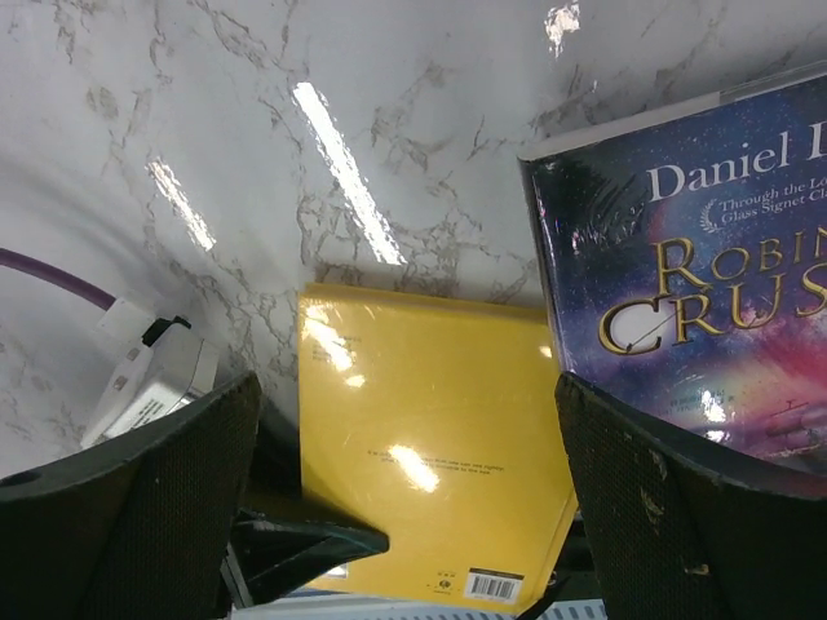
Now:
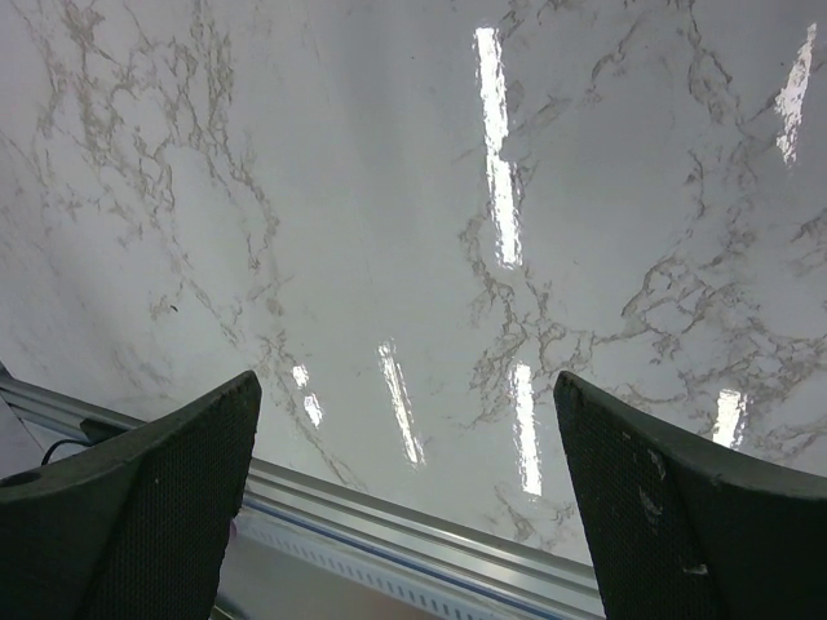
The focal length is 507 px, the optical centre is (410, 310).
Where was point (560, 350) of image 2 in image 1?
[281, 318]
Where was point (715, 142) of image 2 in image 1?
[270, 84]
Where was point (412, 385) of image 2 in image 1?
hidden
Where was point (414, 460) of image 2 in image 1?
hidden
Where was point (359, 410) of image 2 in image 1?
hidden
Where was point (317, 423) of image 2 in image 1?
hidden
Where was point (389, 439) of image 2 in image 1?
hidden
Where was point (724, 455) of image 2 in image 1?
on the gripper
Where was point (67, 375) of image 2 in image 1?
out of view
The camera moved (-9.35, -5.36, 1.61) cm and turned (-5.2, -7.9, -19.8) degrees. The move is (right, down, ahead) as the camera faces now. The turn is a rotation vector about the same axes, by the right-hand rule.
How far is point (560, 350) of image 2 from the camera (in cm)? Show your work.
Same point in image 1: (281, 318)
Lens distortion: small
Without the rotation = (281, 318) rotated by (5.2, 7.9, 19.8) degrees = (364, 242)
Disparity in x = 364 − 560 = -196 px
Pixels from centre = 364 − 410 = -46 px
Depth = (focal length × move right − pixels from centre × move ahead) ÷ disparity = (507 × (-9.35) − (-46) × 1.61) ÷ (-196) = (-4740.45 − (-74.06)) ÷ (-196) = -4666.39 ÷ (-196) = 23.8 cm
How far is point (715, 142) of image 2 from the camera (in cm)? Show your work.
Same point in image 1: (270, 84)
Lens distortion: small
Without the rotation = (270, 84) rotated by (5.2, 7.9, 19.8) degrees = (431, 8)
Disparity in x = 431 − 715 = -284 px
Pixels from centre = 431 − 410 = 21 px
Depth = (focal length × move right − pixels from centre × move ahead) ÷ disparity = (507 × (-9.35) − 21 × 1.61) ÷ (-284) = (-4740.45 − 33.81) ÷ (-284) = -4774.26 ÷ (-284) = 16.8 cm
